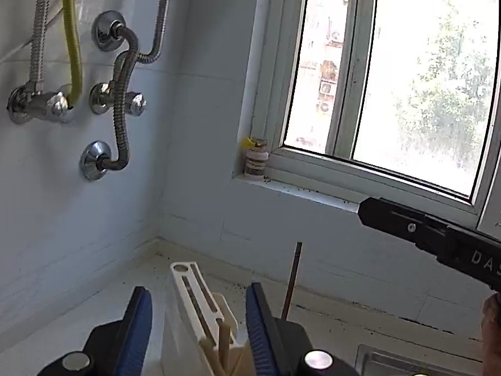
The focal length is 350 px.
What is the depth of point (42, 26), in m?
0.329
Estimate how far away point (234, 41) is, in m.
0.598
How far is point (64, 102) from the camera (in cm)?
35.7
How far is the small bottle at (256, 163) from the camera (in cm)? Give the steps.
Actual span ≈ 8.2 cm
Edges: (255, 179), (258, 139)
Span in the image = sqrt((258 - 255)^2 + (179 - 139)^2) = 40 px
Depth = focal length * actual span / span in the image = 350 * 8.2 / 40 = 71.7 cm
